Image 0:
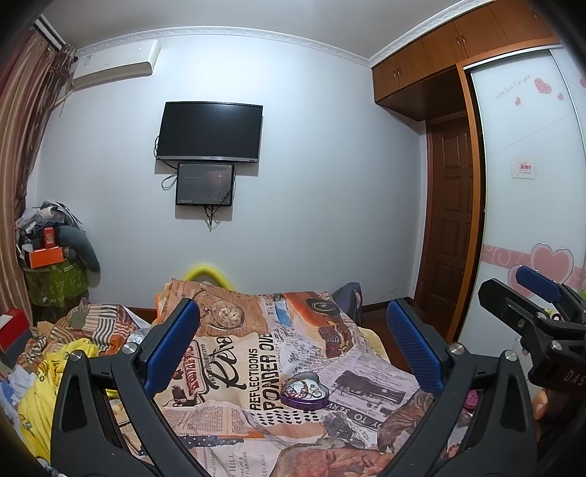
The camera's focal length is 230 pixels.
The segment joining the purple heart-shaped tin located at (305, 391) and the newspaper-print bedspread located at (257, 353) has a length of 0.19 meters.
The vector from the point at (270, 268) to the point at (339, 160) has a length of 1.04 meters.
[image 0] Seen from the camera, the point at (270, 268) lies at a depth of 1.70 meters.
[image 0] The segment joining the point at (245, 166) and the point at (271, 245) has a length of 0.62 meters.
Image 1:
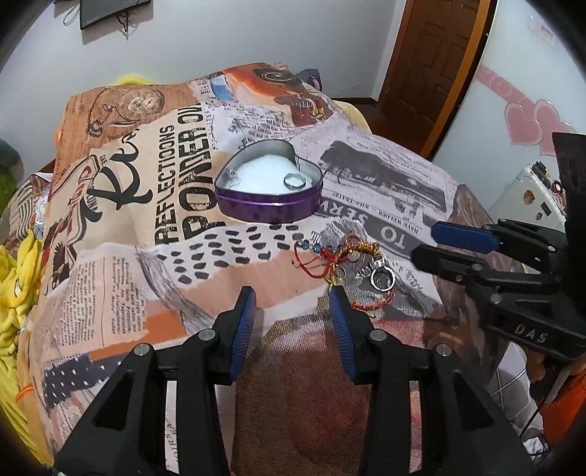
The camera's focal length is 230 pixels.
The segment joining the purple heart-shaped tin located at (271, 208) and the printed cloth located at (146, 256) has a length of 0.12 meters.
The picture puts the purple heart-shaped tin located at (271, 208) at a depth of 0.20 meters.
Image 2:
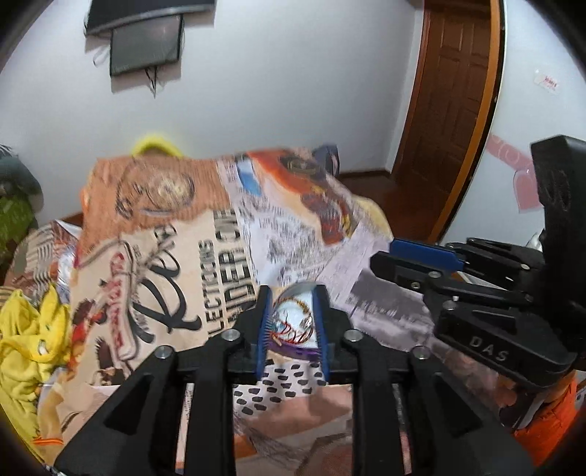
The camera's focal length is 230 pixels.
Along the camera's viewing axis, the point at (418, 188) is 1.82 meters out.
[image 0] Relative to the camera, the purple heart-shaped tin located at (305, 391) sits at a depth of 0.40 meters.
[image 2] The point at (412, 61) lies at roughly 1.37 meters from the camera.
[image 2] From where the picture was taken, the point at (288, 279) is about 0.33 meters away.
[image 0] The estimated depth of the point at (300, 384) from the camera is 0.43 meters.
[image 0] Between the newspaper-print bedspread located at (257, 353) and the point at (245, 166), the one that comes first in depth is the newspaper-print bedspread located at (257, 353).
